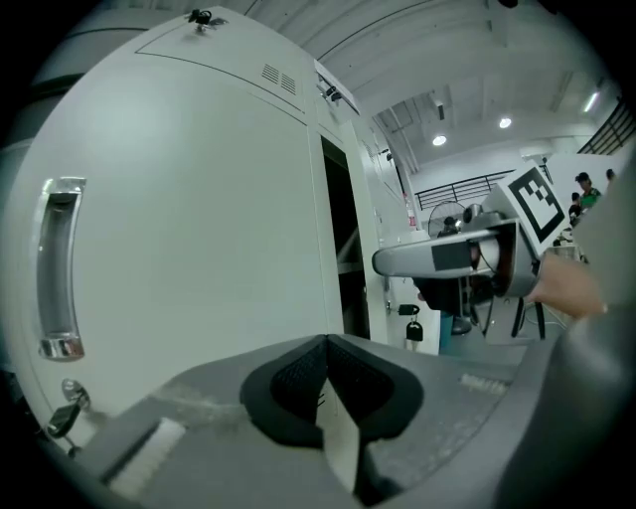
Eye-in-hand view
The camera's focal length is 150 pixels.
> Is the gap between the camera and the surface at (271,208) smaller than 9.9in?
yes
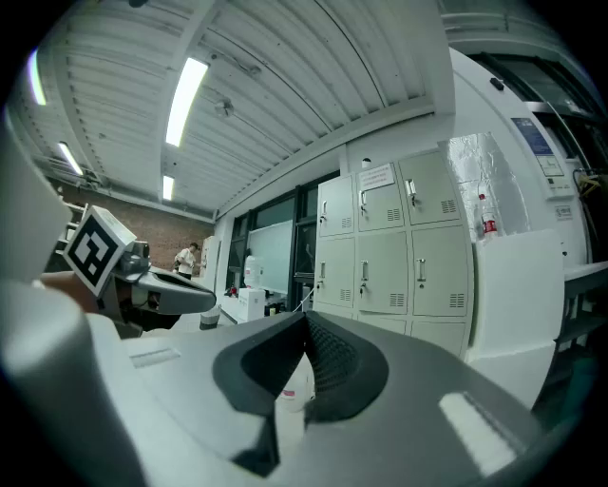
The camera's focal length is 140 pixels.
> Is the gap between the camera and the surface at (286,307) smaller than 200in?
yes
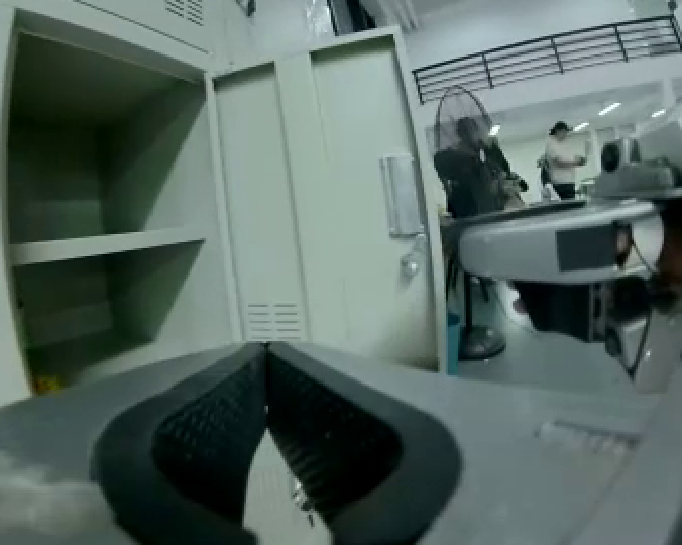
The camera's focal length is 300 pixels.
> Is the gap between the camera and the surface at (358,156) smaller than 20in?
yes
